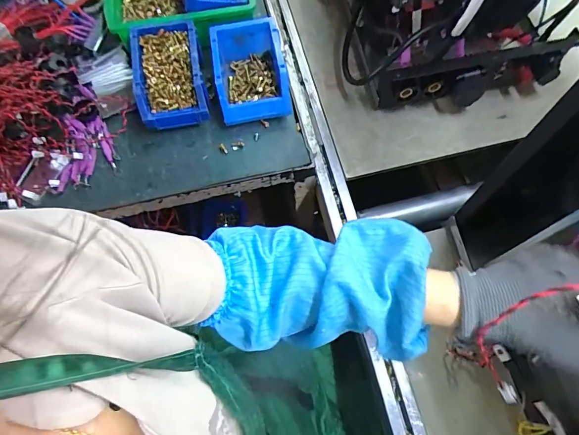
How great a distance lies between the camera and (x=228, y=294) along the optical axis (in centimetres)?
31.0

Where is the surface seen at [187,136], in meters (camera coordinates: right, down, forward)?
(-0.167, -0.131, 0.593)

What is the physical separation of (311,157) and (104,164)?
32.8 cm

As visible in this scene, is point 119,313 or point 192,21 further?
point 192,21

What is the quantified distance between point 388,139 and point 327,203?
150 mm

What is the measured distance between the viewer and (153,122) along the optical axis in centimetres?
56.8

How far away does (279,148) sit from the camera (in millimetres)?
575

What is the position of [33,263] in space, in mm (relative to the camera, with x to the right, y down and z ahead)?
(-148, 27, 210)

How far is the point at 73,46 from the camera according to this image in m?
0.647

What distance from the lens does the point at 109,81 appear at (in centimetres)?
62.9

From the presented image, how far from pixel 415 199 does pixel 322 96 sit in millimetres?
241

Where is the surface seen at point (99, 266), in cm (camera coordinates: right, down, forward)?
(-11.9, 3.0, 22.7)

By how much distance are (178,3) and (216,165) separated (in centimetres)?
30.3

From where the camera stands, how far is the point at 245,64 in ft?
2.086

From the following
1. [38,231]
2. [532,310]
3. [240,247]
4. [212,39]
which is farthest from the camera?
[212,39]

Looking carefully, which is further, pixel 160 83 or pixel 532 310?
pixel 160 83

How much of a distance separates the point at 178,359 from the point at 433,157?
497mm

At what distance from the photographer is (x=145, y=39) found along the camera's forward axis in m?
0.584

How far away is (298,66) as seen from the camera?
666mm

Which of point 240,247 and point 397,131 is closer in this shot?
point 240,247

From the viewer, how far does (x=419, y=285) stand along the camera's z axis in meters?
0.289

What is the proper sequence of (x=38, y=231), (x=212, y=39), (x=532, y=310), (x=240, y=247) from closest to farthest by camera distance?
1. (x=38, y=231)
2. (x=532, y=310)
3. (x=240, y=247)
4. (x=212, y=39)

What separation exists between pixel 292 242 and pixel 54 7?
69.2 centimetres
